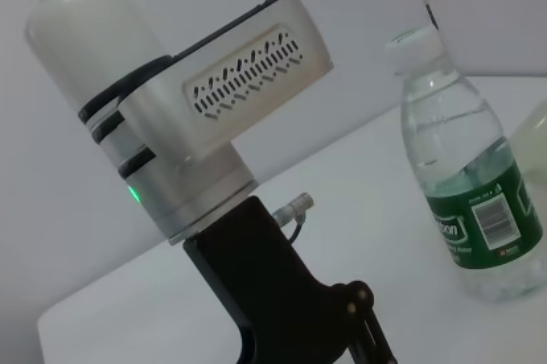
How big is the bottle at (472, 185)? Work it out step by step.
Physical size ≈ 17.8 cm
Opposite edges: (411, 32), (516, 295)
Apparent size = √((516 − 411)² + (295 − 32)²) = 283 px
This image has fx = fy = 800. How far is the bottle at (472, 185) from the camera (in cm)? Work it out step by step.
Distance = focal length × physical size / apparent size = 800 × 17.8 / 283 = 50.3 cm
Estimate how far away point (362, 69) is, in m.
1.024
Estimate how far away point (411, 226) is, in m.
0.683
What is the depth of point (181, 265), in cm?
85.1
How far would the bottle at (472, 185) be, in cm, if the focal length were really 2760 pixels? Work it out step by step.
Distance = focal length × physical size / apparent size = 2760 × 17.8 / 283 = 173.6 cm
